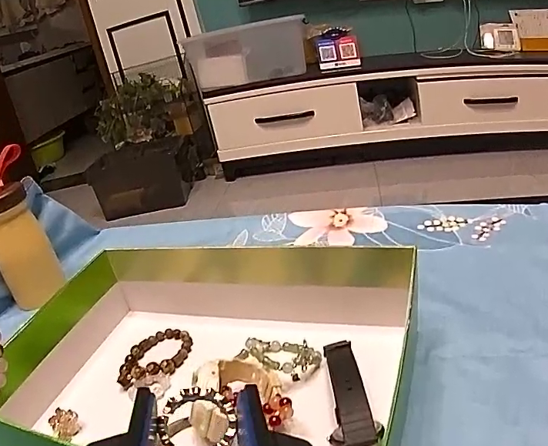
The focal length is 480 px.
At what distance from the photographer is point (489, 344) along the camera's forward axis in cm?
32.2

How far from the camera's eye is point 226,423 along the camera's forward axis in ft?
0.852

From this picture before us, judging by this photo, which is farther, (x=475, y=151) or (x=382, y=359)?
(x=475, y=151)

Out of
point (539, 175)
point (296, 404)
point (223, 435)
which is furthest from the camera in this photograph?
point (539, 175)

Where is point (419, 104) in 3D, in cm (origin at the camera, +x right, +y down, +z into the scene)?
(57.7, -47.1, 177.2)

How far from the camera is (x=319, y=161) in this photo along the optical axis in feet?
6.466

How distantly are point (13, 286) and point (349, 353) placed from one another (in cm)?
38.9

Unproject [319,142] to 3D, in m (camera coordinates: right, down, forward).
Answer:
(0.187, -0.324, 1.881)

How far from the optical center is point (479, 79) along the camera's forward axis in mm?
1675

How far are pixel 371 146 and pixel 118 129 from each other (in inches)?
42.84

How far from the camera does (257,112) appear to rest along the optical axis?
6.066 feet

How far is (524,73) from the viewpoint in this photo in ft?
5.348

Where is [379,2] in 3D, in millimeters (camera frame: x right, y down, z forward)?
(487, -966, 1891)

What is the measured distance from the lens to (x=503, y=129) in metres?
1.748

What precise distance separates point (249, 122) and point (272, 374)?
1.648m

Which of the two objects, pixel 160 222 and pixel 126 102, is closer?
pixel 160 222

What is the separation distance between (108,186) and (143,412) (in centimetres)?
190.6

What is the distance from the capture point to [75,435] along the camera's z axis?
30.2 centimetres

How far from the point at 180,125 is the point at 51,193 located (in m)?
0.999

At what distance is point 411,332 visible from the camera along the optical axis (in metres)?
0.271

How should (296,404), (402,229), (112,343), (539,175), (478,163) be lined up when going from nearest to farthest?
(296,404)
(112,343)
(402,229)
(539,175)
(478,163)

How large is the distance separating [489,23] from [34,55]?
3.450 m

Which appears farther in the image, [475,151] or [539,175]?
[475,151]
